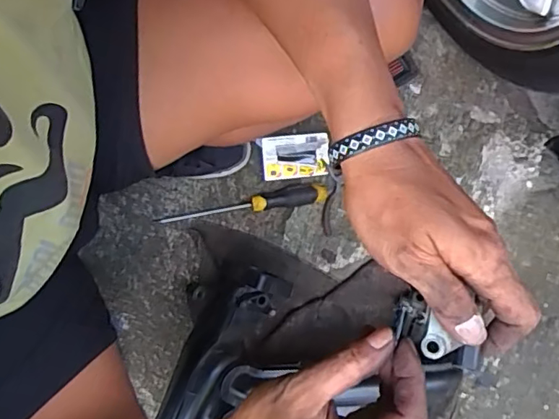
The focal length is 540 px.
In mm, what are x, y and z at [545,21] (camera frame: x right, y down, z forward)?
(322, -228, 655)

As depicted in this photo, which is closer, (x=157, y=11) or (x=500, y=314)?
(x=500, y=314)

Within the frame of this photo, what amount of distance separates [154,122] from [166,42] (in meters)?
0.07

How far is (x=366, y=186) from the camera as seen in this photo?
0.29m

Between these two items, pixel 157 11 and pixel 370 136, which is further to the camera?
pixel 157 11

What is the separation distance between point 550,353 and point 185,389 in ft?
1.85

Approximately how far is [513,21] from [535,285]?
40.4 cm

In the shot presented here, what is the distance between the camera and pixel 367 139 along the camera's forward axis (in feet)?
0.97

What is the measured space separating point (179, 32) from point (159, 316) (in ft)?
1.60

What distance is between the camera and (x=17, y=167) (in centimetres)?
34.2

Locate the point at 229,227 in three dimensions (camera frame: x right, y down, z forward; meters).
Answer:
(-0.075, 0.027, 0.806)

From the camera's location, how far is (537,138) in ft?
2.85

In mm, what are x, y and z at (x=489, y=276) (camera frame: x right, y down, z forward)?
(110, 35, 283)

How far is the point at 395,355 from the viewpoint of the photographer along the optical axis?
304mm

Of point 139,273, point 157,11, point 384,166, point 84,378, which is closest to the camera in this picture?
point 384,166

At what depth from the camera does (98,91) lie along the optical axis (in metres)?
0.46

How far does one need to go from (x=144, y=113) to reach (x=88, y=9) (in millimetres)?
95

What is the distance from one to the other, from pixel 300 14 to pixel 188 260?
1.764 feet

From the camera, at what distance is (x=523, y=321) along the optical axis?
0.965 feet

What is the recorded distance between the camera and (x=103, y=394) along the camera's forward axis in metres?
0.46

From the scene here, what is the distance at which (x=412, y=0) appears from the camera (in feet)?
1.32

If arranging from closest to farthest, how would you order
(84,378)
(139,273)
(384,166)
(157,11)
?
(384,166)
(157,11)
(84,378)
(139,273)

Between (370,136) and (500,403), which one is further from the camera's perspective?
(500,403)
